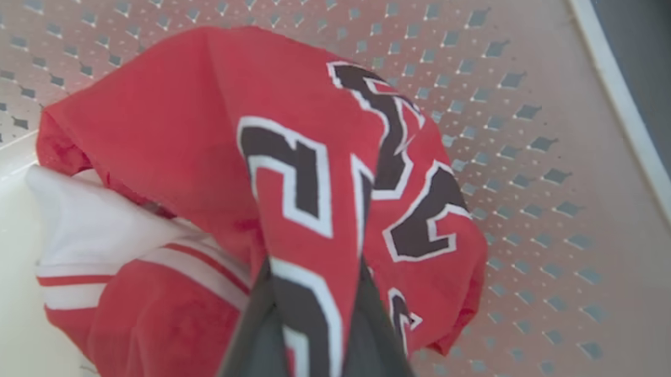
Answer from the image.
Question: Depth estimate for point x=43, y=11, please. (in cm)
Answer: 12.9cm

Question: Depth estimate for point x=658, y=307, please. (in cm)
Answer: 12.3cm

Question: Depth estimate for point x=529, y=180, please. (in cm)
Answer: 15.6cm

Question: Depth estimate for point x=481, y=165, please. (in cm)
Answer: 17.2cm

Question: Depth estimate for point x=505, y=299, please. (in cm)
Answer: 18.2cm

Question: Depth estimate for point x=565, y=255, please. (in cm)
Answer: 15.2cm

